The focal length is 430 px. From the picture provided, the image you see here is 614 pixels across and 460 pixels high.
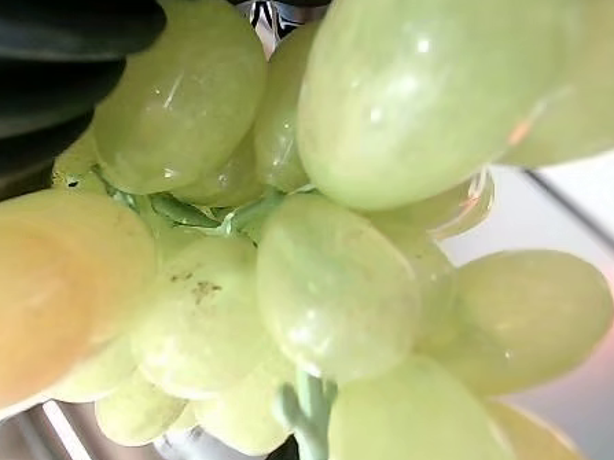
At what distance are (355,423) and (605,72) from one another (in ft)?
0.196

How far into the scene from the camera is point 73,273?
0.191 feet

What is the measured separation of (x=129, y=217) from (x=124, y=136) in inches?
0.52

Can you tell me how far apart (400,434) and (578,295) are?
0.130ft

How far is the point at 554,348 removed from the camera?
0.077 metres

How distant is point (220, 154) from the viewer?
7.5 cm

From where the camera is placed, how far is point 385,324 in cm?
6.4

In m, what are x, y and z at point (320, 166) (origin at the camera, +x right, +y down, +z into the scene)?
(0.002, -0.010, 0.069)

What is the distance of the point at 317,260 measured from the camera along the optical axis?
2.61 inches

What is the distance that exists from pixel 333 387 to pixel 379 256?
1.71 inches

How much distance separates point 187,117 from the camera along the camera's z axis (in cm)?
6.8

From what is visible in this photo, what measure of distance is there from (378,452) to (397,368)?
1.2 centimetres

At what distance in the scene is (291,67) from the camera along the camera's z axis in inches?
2.93

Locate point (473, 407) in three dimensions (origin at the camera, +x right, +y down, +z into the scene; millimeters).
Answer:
(25, 27, 68)

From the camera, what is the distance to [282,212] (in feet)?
0.247

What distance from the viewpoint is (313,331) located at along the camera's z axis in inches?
2.44

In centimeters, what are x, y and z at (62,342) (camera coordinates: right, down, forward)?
(-3.4, 1.6, 5.8)

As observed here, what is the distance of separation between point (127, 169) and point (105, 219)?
11 millimetres
